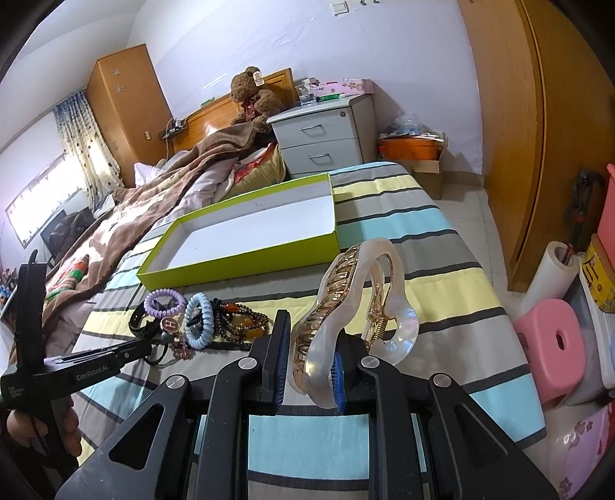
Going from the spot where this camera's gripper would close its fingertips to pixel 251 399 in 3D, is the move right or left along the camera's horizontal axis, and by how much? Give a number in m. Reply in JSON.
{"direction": "left", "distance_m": 0.018}

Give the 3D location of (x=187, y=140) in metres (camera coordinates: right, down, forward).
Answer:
(-1.114, -1.103, 1.827)

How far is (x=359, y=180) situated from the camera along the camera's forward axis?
0.353 metres

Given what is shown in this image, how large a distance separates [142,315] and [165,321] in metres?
0.081

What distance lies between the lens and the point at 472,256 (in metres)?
0.182

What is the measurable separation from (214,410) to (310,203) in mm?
311

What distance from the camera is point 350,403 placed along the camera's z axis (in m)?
0.062

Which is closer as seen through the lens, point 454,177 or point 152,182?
point 454,177

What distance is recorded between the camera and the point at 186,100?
1.615 metres

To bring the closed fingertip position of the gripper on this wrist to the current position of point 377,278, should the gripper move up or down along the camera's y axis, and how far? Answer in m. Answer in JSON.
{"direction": "up", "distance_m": 0.025}

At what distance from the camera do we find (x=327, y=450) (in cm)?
10.8

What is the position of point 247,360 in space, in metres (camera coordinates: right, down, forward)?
(-0.021, 0.036, 0.077)

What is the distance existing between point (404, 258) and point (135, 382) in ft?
0.994

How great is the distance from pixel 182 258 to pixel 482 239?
1.070 metres

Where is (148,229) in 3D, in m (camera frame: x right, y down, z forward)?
(-0.531, -0.096, 0.668)

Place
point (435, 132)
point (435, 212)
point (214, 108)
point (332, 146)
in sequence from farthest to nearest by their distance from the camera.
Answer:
point (214, 108) → point (435, 132) → point (332, 146) → point (435, 212)

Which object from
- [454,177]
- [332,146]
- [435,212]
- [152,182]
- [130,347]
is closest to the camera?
[130,347]

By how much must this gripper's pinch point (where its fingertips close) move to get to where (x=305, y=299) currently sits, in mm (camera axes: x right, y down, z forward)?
(-2, 0, 77)

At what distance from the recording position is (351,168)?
404 mm

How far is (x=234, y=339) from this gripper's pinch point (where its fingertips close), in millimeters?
89

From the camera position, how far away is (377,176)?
35.0 centimetres

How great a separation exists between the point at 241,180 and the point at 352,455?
3.336 feet

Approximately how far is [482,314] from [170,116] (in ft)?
8.849

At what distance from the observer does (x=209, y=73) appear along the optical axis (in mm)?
1352

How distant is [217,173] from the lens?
0.906 metres

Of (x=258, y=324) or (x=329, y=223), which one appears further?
(x=329, y=223)

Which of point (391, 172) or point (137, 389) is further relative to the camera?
point (391, 172)
